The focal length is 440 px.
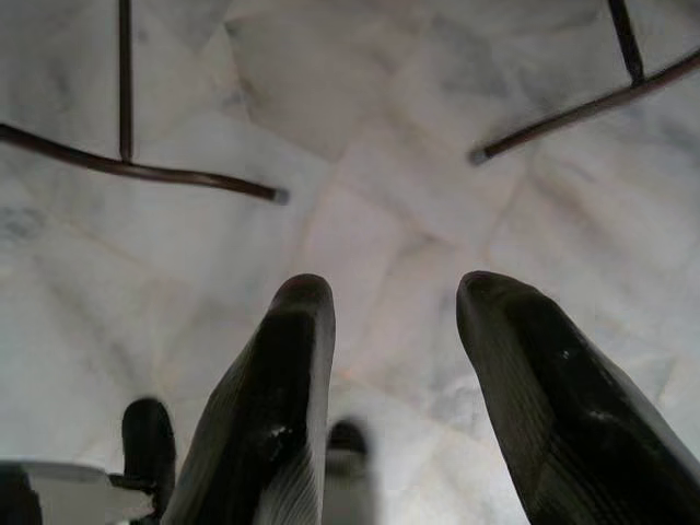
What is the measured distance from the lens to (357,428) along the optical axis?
649mm

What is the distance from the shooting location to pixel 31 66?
33.89 inches

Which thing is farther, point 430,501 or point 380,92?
point 380,92

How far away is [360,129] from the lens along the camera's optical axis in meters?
0.787

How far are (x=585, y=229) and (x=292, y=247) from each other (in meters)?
0.474

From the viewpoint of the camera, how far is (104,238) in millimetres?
732

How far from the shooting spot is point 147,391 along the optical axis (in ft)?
2.187

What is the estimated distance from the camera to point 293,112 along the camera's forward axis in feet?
2.661

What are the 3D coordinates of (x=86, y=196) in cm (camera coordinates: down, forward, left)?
(-11.5, 77.5, 46.4)

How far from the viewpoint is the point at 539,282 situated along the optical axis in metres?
0.688

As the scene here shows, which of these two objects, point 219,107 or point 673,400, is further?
point 219,107

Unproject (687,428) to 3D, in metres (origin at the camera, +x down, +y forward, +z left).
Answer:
(0.239, 0.632, -0.484)

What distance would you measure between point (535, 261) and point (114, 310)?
0.669 meters

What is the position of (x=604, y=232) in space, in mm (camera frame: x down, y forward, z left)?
(-47, 709, -411)

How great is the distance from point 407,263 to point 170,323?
38.3 centimetres

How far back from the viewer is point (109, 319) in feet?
2.265

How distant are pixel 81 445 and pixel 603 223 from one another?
34.61 inches

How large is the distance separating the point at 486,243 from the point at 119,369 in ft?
1.977

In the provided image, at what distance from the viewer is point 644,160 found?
0.758 meters

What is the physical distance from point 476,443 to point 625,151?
21.88 inches

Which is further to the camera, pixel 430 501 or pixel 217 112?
pixel 217 112
